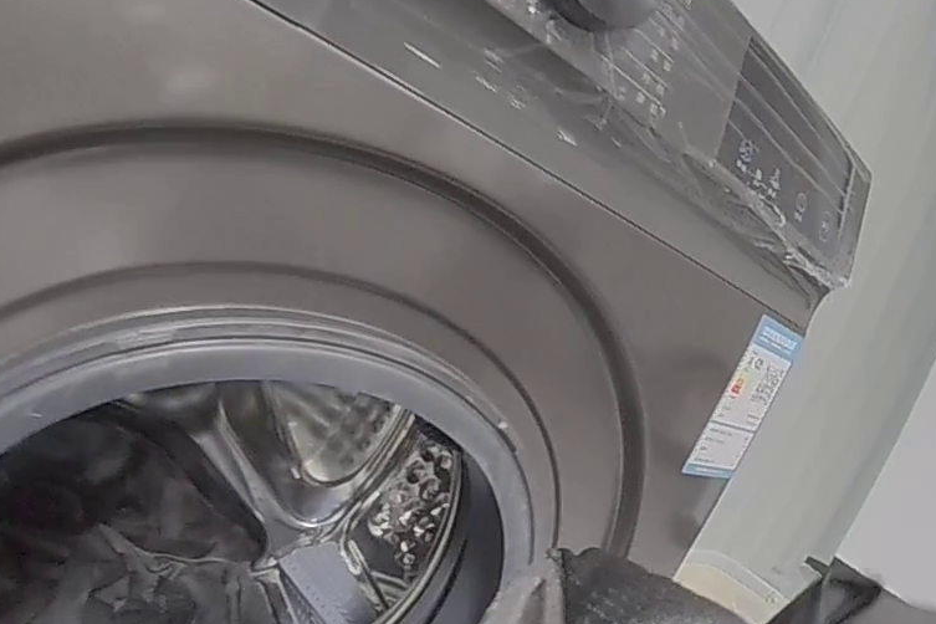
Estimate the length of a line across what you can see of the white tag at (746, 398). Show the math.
Physical span ≈ 11.1 cm
Edges: (705, 477), (785, 326)
Apparent span = √((785 − 705)² + (477 − 326)²) = 171 px
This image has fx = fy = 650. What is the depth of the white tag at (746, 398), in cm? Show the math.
Distance from the camera = focal length × physical span ÷ apparent span = 650 × 11.1 ÷ 171 = 42.2 cm
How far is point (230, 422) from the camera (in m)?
0.496
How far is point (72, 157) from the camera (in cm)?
16.6
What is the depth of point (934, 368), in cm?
225.0
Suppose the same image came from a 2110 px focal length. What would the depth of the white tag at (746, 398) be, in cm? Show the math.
Distance from the camera = focal length × physical span ÷ apparent span = 2110 × 11.1 ÷ 171 = 137.0 cm
